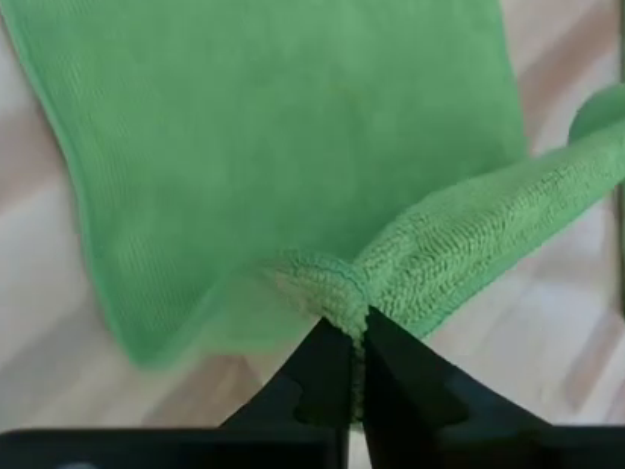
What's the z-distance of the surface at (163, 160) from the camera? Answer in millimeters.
I'd say 205 mm.

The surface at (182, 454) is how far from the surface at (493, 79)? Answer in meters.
About 0.353 m apart.

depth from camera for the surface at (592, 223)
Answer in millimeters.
Around 415 mm.

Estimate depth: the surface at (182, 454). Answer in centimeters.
3.4 cm, roughly.

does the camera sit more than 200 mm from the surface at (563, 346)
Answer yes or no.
Yes.

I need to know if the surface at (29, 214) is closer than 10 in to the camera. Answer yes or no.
Yes.

